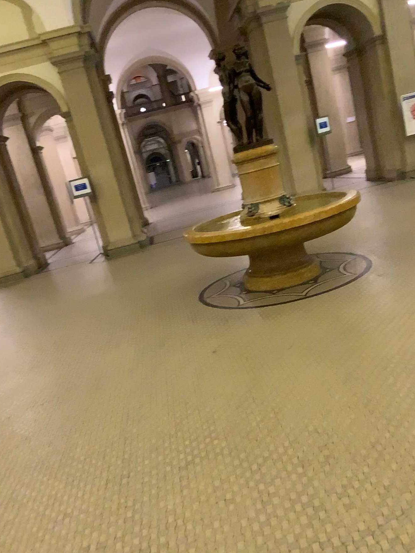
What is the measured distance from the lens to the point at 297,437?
8.58 feet

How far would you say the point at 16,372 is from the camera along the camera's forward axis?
4.72 metres

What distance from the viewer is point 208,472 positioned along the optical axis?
8.16ft

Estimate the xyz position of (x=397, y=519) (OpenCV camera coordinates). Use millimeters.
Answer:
(737, 940, 1922)

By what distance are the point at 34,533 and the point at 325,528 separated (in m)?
1.38

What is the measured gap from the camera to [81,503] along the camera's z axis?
2503mm

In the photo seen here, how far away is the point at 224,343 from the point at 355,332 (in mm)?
1077

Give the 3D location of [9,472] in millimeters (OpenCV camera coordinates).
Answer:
(-1198, 1185, 2990)

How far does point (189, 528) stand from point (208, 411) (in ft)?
3.34

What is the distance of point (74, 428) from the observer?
3.36 metres

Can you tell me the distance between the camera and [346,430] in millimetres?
2566

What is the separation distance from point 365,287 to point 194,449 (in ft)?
8.63

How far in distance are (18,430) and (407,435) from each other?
2.60 metres

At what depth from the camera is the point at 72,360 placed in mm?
4661

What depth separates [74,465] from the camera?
2.88m

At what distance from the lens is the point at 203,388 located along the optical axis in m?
3.47

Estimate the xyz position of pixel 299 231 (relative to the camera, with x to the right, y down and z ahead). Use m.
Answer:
(0.88, -0.43, 4.76)

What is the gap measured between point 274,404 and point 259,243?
202cm

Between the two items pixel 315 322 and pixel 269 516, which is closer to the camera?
pixel 269 516
